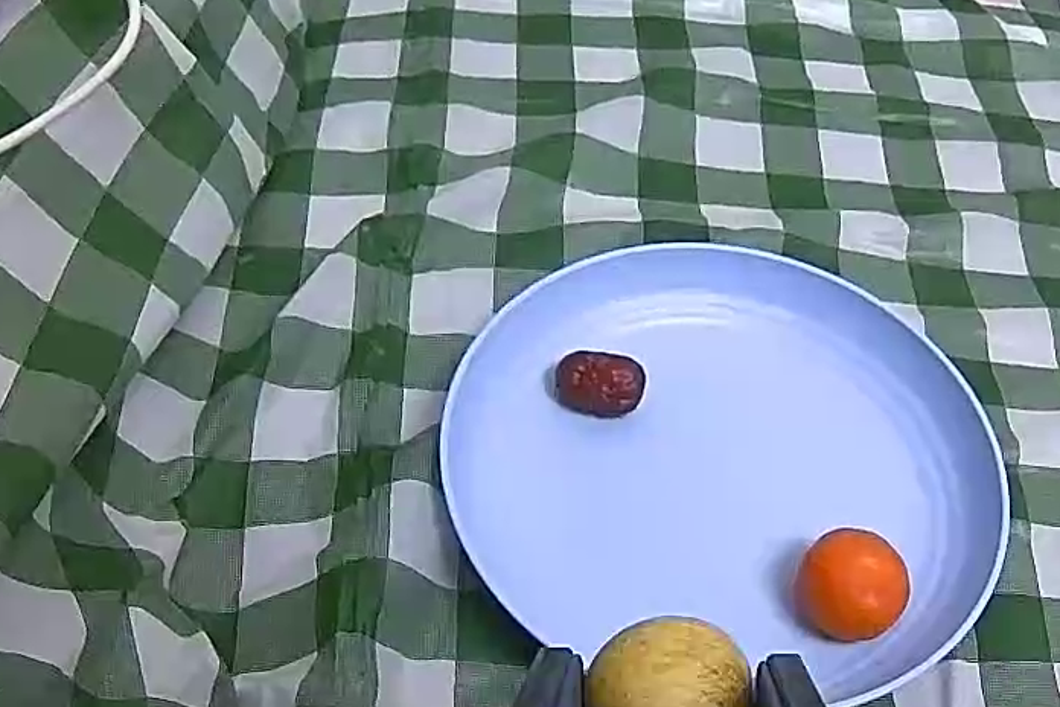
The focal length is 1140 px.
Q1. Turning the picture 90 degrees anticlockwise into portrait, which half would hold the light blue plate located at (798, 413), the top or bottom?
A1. top

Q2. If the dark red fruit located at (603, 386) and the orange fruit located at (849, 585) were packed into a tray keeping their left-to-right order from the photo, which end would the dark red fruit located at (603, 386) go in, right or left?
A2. left

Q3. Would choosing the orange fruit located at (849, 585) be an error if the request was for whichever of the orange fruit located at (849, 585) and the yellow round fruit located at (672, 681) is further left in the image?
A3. yes

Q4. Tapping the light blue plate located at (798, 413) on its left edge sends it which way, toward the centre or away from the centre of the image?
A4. away from the centre

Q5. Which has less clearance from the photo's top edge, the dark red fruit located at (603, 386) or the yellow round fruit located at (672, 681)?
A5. the dark red fruit

